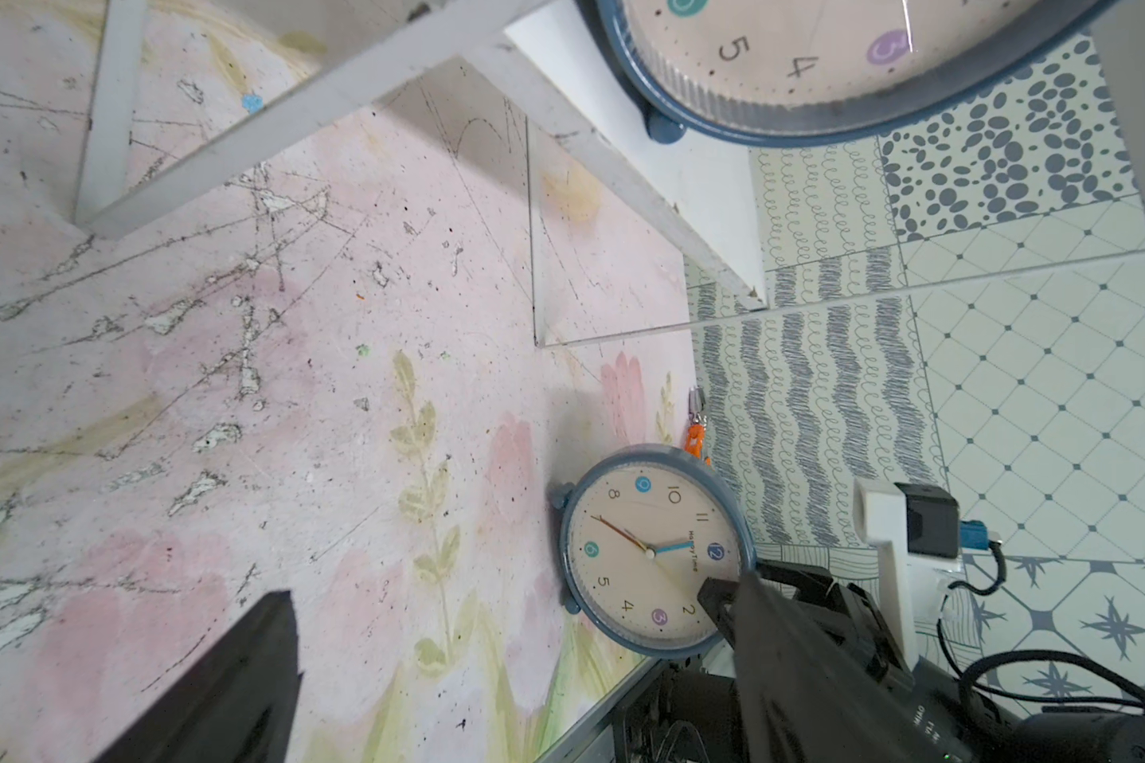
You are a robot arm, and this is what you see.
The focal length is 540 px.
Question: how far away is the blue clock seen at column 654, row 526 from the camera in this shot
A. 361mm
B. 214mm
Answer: A

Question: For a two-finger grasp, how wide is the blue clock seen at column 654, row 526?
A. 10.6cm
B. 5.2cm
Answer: A

